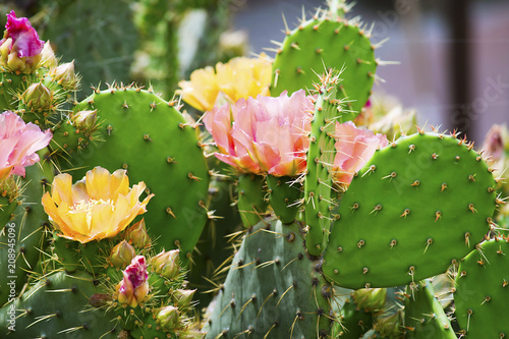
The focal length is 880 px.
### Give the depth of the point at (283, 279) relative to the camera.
600mm

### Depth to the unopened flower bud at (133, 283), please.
528mm

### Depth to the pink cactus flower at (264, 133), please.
583mm

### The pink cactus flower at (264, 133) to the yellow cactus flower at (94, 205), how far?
121mm

